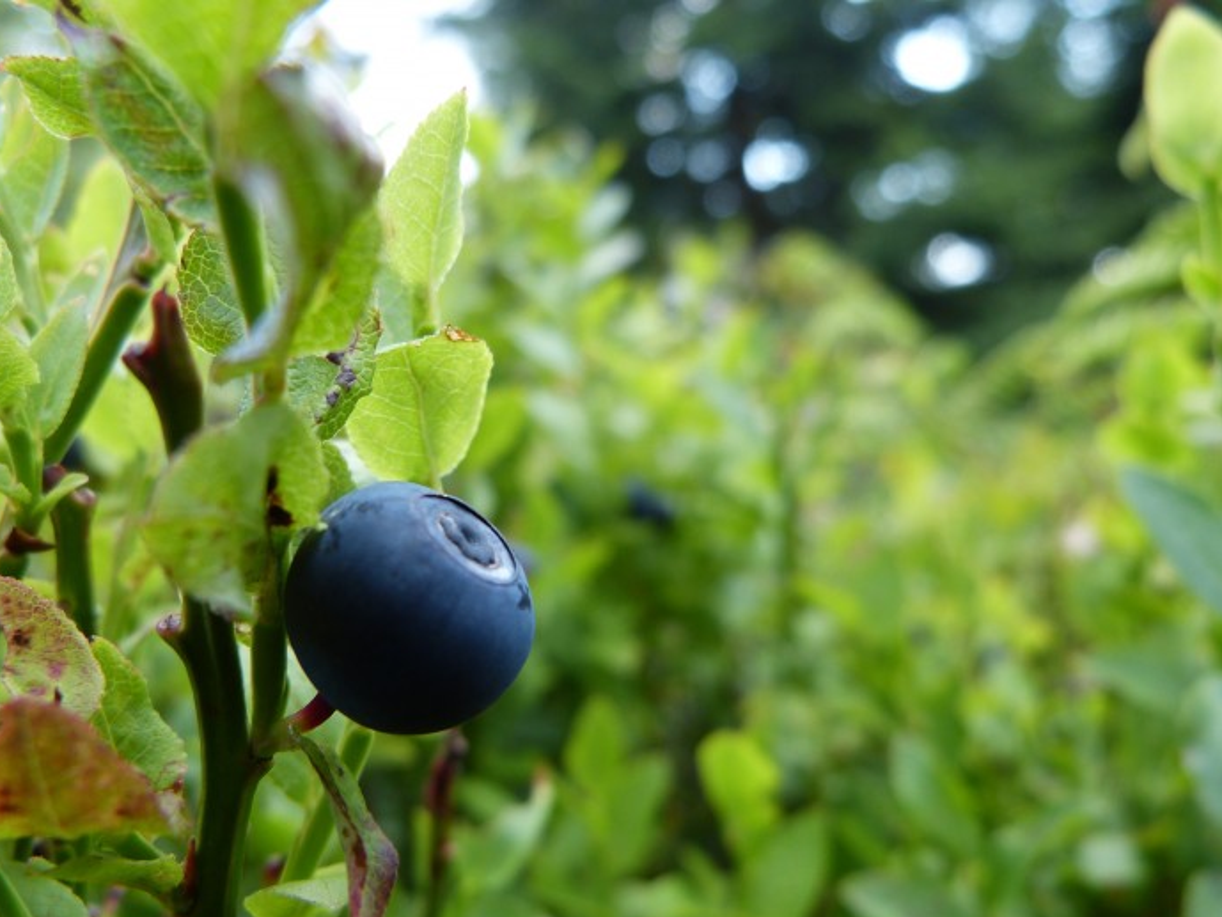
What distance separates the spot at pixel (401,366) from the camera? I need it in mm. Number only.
67
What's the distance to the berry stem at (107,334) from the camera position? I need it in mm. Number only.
70
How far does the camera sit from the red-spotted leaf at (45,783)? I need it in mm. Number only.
58
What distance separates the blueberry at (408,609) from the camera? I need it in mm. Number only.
60
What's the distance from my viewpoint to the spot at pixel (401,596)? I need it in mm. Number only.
60
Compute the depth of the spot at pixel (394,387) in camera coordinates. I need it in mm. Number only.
67
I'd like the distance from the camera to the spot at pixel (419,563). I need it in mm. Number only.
61
